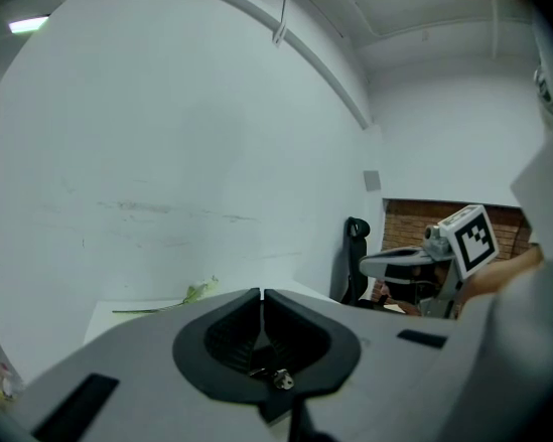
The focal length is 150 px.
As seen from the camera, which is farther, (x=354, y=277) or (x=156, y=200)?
(x=354, y=277)

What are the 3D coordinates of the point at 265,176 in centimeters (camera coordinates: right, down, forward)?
(-4.4, -18.1, 60.2)

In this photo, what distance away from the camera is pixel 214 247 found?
493mm

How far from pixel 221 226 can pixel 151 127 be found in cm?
38.3

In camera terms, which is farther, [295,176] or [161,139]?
[295,176]

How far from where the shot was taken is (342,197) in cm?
109.3

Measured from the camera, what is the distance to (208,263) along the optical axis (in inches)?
18.99

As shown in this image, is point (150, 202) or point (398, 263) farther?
point (150, 202)

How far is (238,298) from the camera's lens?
3.57 inches

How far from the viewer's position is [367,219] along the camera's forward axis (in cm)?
150.4

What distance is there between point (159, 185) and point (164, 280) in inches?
11.52

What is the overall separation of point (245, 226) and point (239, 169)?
0.21 metres

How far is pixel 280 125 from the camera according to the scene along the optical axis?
2.051 feet

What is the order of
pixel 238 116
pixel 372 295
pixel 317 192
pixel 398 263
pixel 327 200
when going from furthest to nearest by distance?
pixel 372 295
pixel 327 200
pixel 317 192
pixel 238 116
pixel 398 263

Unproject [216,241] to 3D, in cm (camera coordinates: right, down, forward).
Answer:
(-20.6, 7.1, 49.5)

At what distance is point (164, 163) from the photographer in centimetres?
35.7

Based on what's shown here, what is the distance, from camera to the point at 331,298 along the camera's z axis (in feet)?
3.94

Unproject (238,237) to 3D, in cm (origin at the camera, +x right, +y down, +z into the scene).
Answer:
(-14.1, 6.1, 55.1)

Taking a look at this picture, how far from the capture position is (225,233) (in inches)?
20.28

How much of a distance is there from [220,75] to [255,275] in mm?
819

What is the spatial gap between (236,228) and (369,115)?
1.96 metres

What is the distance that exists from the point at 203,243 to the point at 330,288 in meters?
1.07

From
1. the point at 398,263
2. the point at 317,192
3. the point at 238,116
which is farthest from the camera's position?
the point at 317,192
